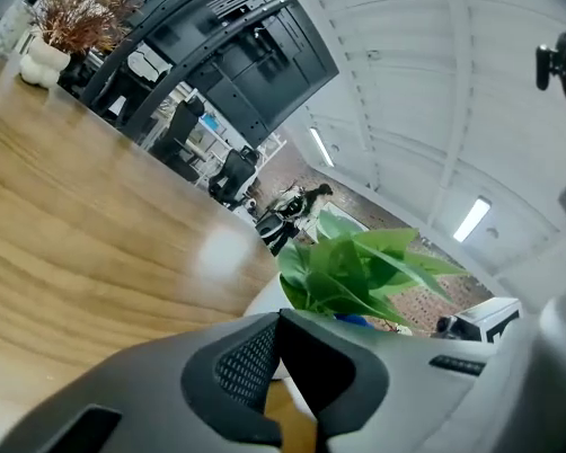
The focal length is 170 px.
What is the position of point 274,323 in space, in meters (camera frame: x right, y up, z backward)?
(-0.005, -0.059, -0.094)

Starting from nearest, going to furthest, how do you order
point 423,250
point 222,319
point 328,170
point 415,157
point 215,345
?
point 215,345, point 222,319, point 415,157, point 423,250, point 328,170

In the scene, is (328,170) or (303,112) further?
(328,170)

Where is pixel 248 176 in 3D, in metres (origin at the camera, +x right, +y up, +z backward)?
(-0.478, 0.706, -2.308)

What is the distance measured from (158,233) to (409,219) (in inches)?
184.14

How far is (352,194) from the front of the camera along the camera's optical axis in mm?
4384

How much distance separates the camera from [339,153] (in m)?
4.080

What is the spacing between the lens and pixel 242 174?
2.266 metres

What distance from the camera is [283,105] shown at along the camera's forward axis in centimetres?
73.5

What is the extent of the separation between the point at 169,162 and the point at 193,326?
1.925m

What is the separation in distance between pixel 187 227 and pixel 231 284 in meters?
0.128

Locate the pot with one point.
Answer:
[266, 300]

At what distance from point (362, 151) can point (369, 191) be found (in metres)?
1.244

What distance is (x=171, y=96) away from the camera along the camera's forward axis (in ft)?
5.650

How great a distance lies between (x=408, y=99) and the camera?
1.722 metres

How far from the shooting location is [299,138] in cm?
414.9

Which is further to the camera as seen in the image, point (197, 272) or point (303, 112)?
point (303, 112)

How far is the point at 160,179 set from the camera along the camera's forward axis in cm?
32.8
